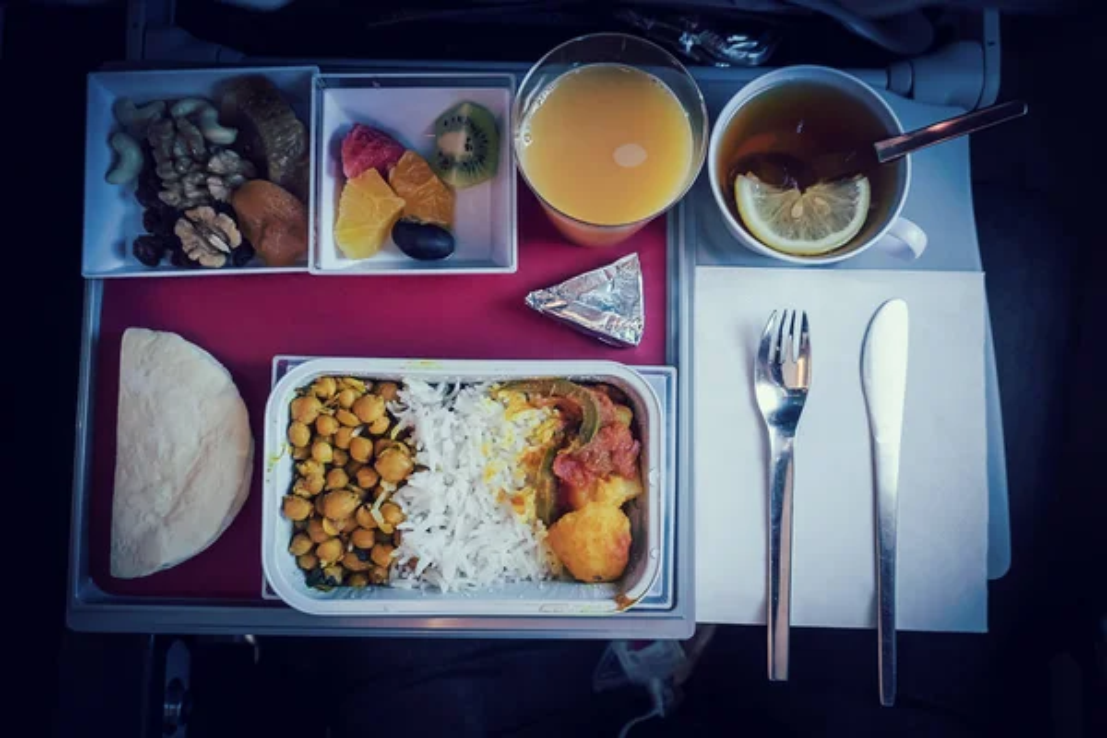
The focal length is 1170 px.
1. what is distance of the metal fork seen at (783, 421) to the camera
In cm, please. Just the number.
53.8
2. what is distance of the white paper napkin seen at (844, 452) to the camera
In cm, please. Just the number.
54.5
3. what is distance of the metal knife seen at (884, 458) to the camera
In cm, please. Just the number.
54.1
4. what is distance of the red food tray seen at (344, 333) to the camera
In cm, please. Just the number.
54.4
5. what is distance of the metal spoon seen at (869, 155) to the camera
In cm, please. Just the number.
51.2
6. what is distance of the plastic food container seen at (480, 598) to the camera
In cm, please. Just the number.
49.1
